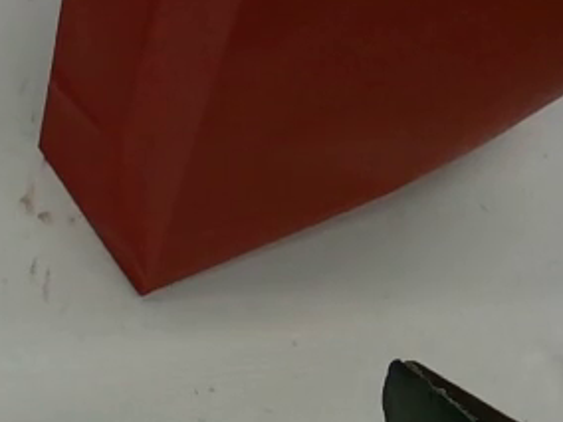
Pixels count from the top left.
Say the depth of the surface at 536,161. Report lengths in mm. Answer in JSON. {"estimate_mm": 528}
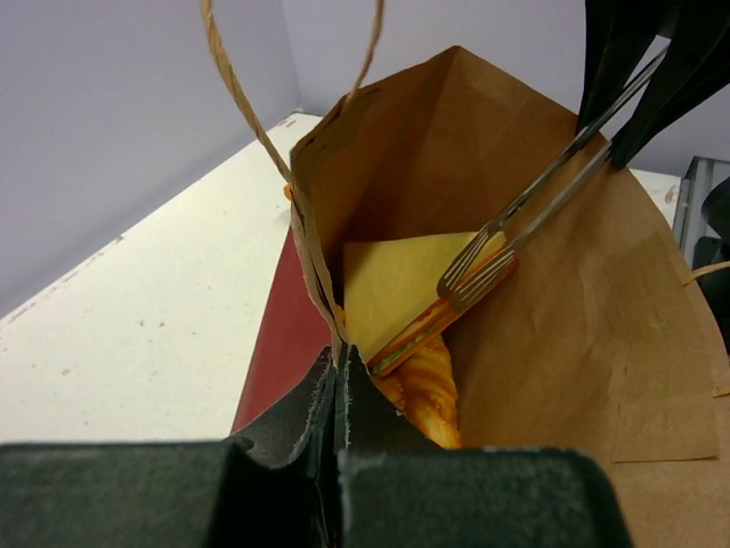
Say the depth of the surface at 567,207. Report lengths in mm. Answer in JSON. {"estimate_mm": 320}
